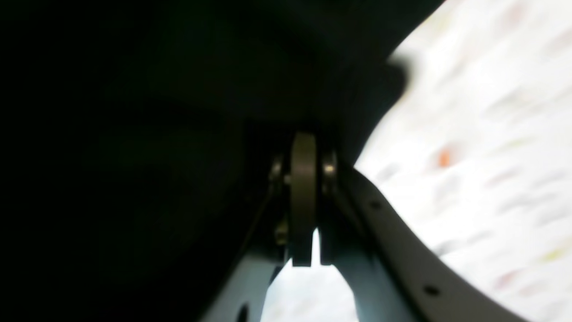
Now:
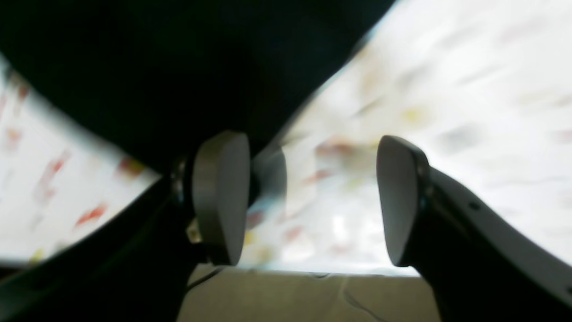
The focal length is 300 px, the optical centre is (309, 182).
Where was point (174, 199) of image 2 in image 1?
on the gripper
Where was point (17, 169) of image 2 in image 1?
out of view
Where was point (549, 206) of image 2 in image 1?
out of view
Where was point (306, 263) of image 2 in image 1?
out of view
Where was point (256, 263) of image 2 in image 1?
out of view
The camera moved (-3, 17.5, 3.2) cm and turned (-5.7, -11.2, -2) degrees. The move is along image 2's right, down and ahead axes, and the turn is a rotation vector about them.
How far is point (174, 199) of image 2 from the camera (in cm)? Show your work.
Same point in image 1: it moves with the camera, so can't triangulate
Depth by eye ≈ 8.0 cm
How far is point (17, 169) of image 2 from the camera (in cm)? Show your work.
Same point in image 1: out of view, so can't triangulate
Depth by eye ≈ 18.3 cm
